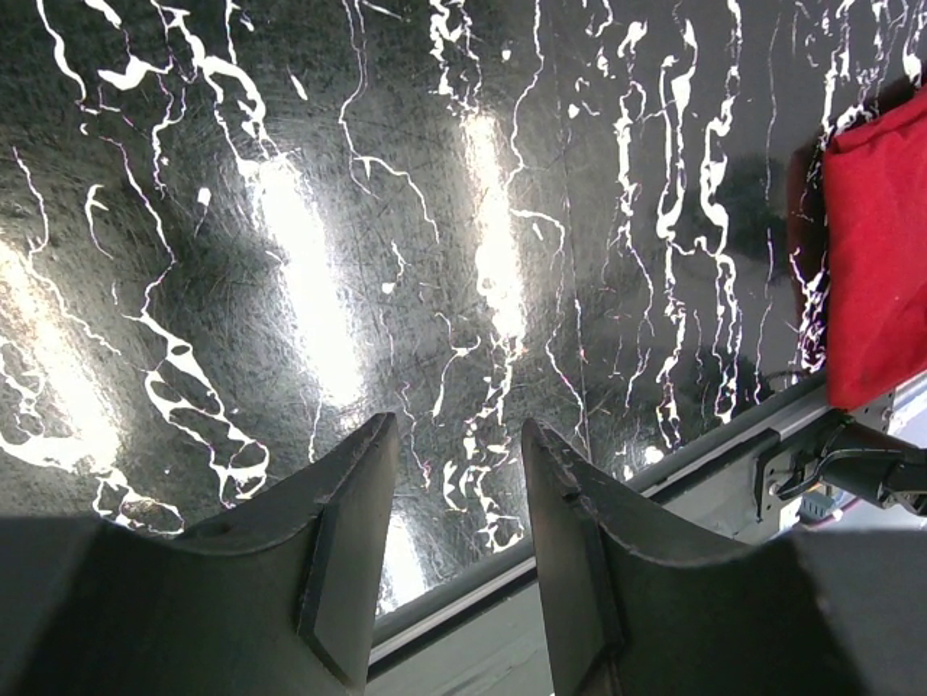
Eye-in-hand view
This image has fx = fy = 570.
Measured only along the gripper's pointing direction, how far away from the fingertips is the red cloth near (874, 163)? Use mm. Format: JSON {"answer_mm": 284}
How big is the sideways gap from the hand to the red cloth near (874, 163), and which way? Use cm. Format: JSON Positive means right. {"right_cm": 29.4}
